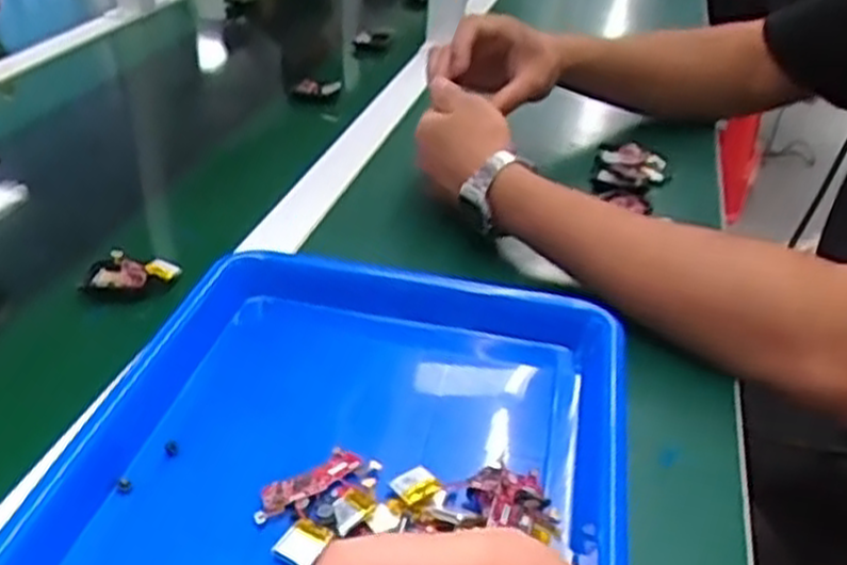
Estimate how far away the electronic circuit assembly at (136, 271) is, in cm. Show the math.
Endpoints: (88, 270), (181, 274)
True size ≈ 6.4 cm
Size in pixels = √((181 - 88)² + (274 - 270)²) = 93 px
Focal length ≈ 850 px
Depth = focal length · true size / size in pixels = 850 · 6.4 / 93 = 58.5 cm
